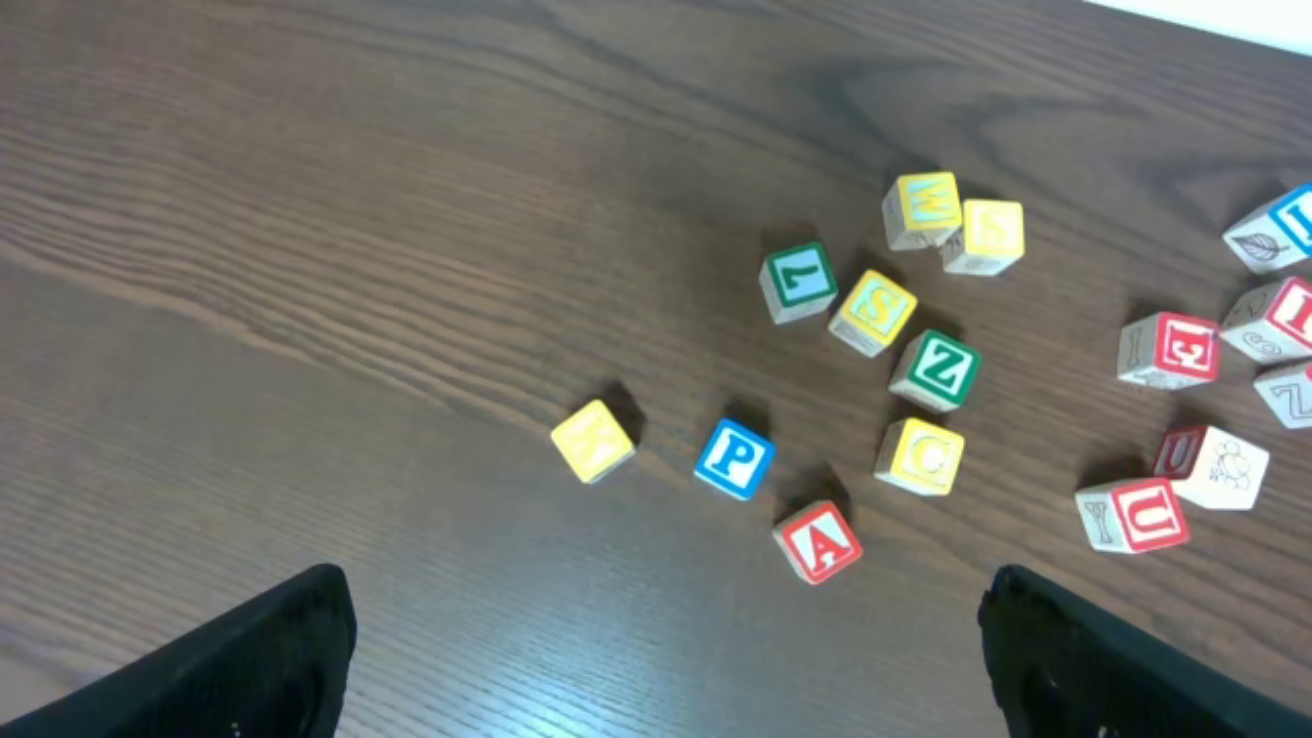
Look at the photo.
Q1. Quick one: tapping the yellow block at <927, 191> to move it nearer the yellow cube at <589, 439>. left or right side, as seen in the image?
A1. Right.

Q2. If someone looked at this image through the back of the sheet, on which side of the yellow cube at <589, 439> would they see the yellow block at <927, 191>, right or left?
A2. Left.

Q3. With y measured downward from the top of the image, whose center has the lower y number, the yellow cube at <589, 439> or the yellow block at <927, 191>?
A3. The yellow block.

